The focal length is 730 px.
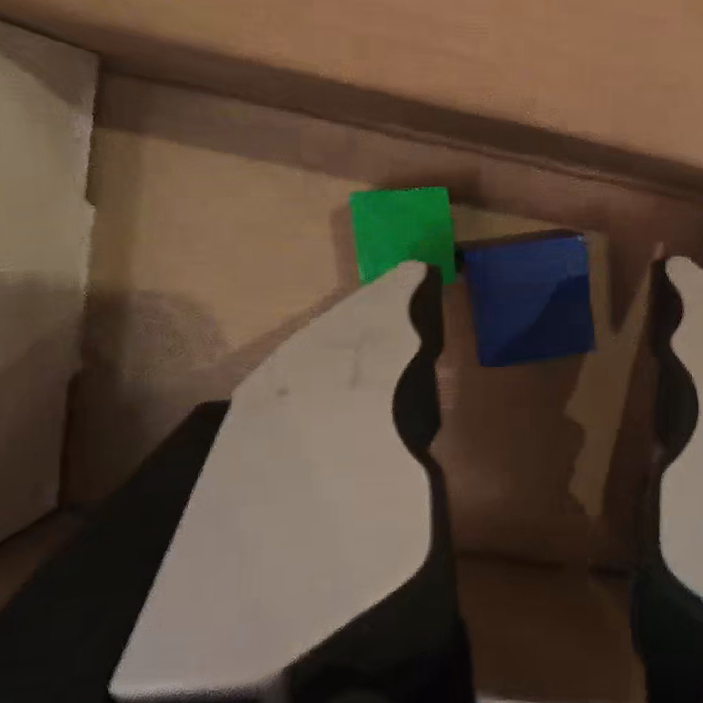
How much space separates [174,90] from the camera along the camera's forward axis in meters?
0.173

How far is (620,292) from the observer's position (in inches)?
6.64

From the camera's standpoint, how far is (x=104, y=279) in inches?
7.21

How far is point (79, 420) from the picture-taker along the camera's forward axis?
19.0cm

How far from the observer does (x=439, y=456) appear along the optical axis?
0.182 metres
